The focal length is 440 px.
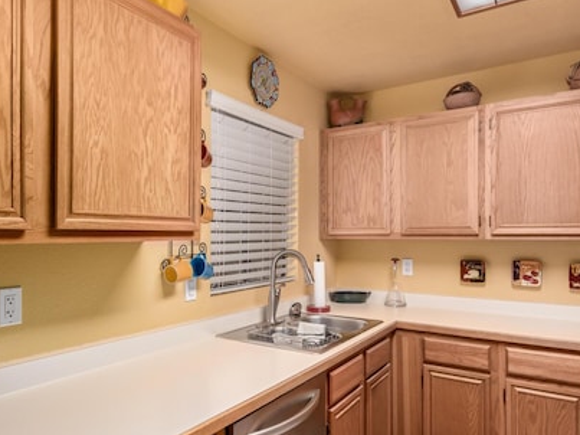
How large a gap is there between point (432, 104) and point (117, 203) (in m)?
2.46

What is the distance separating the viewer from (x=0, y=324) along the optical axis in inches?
49.9

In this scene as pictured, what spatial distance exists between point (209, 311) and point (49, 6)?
4.74ft

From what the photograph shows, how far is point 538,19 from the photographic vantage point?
2.31m

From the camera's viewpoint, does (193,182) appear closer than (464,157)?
Yes

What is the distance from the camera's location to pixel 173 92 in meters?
1.49

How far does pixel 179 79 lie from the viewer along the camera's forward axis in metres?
1.52

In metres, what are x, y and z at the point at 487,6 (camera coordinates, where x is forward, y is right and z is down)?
(2.15, 0.88, -0.95)

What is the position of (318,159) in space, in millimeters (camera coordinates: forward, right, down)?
(3177, 191, -408)

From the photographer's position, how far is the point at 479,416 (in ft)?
7.69

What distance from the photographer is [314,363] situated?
65.7 inches

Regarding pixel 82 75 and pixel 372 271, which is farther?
pixel 372 271

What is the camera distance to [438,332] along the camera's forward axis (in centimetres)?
245

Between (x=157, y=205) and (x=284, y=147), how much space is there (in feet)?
4.73

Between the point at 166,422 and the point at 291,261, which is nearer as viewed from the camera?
the point at 166,422

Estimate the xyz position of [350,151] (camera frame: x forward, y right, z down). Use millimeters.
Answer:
(3084, 399, -441)

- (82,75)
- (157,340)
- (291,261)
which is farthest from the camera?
(291,261)

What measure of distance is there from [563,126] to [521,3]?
0.71 metres

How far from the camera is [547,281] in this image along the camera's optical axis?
2.76 m

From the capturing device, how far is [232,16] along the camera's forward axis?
2142mm

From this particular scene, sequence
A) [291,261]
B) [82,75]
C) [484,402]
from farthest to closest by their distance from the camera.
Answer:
[291,261], [484,402], [82,75]

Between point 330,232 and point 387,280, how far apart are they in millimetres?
550

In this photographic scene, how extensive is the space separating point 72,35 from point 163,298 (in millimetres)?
1102
